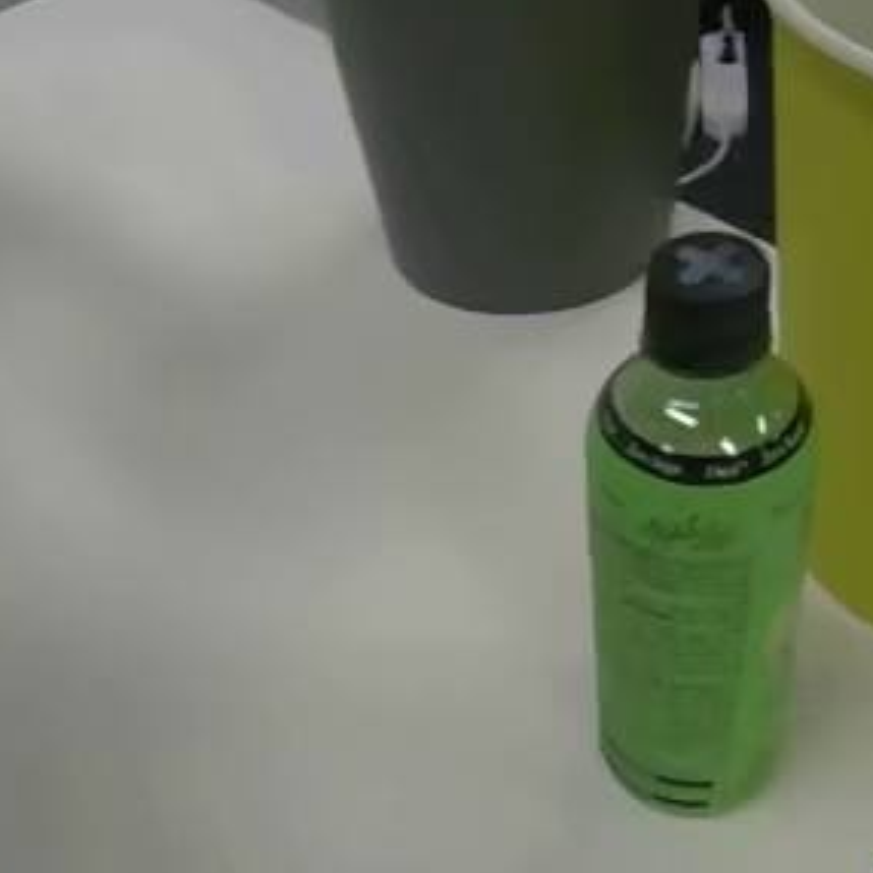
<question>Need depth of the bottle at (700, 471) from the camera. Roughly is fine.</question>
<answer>roughly 30cm</answer>
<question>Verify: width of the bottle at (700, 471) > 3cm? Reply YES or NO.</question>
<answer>YES</answer>
